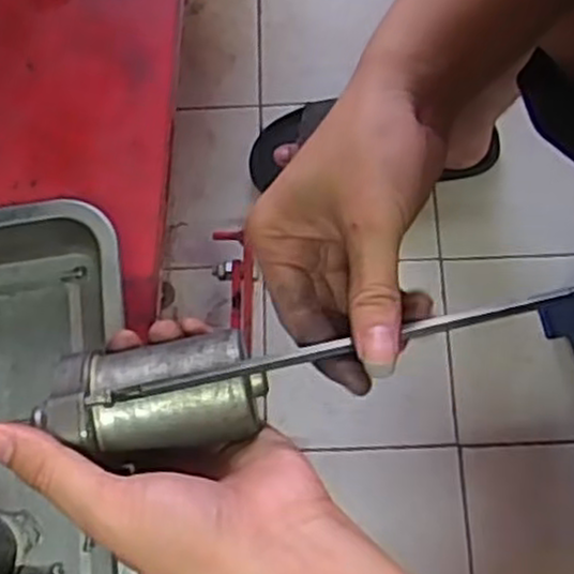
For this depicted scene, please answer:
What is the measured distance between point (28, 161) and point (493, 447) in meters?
0.540

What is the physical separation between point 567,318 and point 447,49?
51.1 cm

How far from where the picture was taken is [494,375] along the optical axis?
85.8 cm

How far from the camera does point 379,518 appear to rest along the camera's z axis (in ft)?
2.779

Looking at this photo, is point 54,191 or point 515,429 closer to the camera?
point 54,191

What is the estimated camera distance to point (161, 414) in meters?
0.356

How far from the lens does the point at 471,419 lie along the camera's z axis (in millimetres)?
851

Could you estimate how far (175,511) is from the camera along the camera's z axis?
31.7 cm

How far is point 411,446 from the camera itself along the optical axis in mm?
849

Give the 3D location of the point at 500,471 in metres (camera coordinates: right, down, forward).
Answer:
(0.218, 0.185, 0.836)

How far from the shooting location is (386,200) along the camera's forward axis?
0.333 m

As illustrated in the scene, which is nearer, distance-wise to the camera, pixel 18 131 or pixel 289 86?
pixel 18 131

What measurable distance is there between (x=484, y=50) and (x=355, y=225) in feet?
0.350

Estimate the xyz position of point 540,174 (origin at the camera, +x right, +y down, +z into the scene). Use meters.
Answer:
(0.287, -0.129, 0.890)

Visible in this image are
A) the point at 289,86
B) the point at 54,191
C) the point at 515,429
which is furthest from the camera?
the point at 289,86

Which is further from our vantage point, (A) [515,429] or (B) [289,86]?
(B) [289,86]

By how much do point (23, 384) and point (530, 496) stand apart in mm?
525

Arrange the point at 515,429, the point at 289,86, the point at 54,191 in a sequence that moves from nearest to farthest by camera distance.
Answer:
the point at 54,191, the point at 515,429, the point at 289,86

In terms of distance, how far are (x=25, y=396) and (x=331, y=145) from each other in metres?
0.319

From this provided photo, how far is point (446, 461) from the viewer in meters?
0.844

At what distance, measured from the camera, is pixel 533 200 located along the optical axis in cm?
89.2

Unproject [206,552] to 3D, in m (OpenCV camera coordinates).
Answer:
(-0.030, 0.097, 0.312)

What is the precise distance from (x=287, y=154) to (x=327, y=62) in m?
0.159
